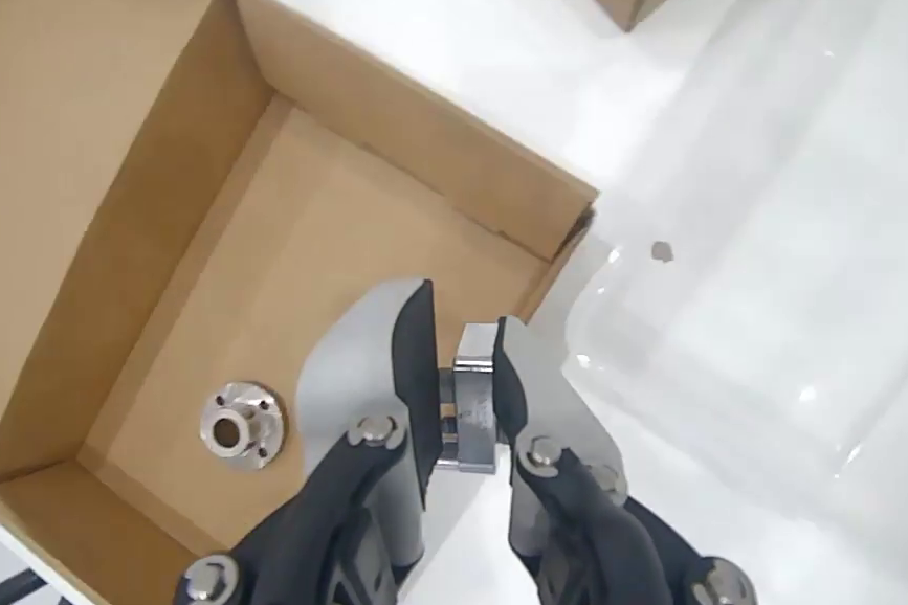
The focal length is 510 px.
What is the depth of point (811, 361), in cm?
27.0
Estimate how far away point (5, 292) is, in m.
0.27
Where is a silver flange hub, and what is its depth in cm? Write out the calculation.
Location: (242, 425)
Opposite edges: (205, 404), (285, 441)
Size in the image = √((285 − 205)² + (441 − 404)²) = 88 px
Physical size ≈ 5.5 cm
Distance = focal length × physical size / size in the image = 510 × 5.5 / 88 = 31.9 cm
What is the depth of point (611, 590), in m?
0.07
